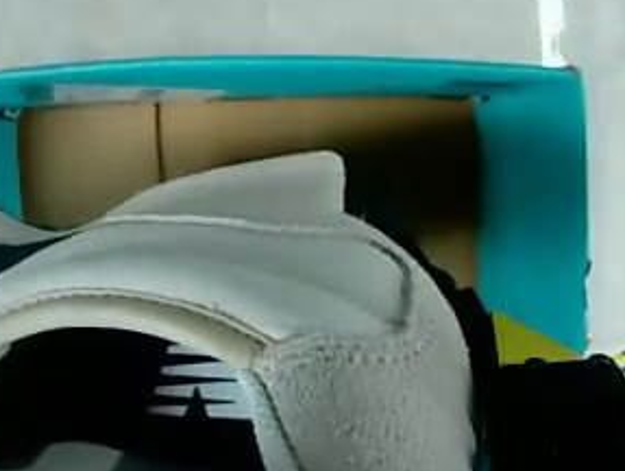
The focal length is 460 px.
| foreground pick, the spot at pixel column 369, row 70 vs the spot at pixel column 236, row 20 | the spot at pixel column 369, row 70 |
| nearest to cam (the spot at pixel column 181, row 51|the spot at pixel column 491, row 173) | the spot at pixel column 491, row 173 |
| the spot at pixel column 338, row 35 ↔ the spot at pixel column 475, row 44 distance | 368 millimeters |
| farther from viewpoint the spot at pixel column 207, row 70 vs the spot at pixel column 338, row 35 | the spot at pixel column 338, row 35 |
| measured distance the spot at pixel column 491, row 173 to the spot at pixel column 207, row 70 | 223 millimeters |
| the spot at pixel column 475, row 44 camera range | 1082 millimeters |
